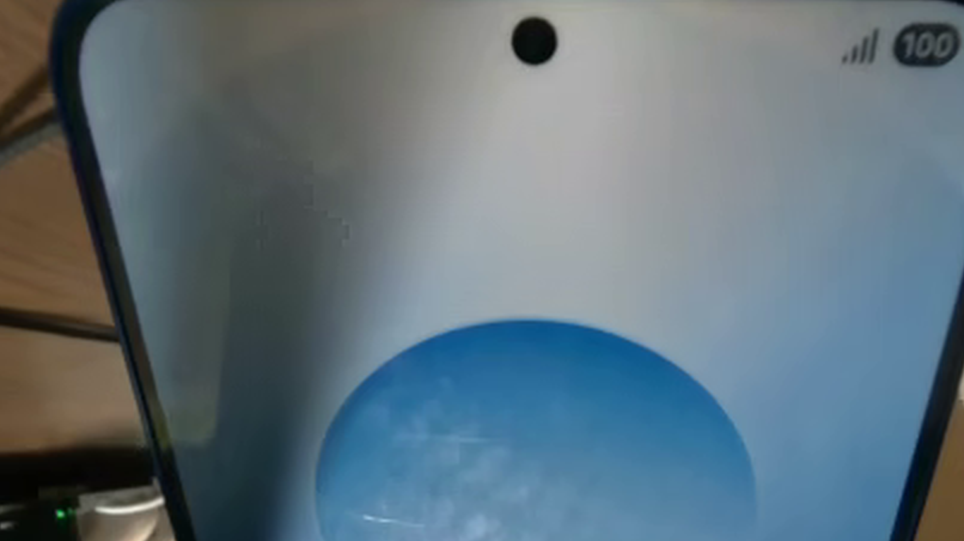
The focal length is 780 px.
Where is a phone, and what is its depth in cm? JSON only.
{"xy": [548, 223], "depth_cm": 6.4}
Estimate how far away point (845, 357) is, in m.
0.069
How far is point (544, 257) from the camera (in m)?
0.065
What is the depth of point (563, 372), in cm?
7.0
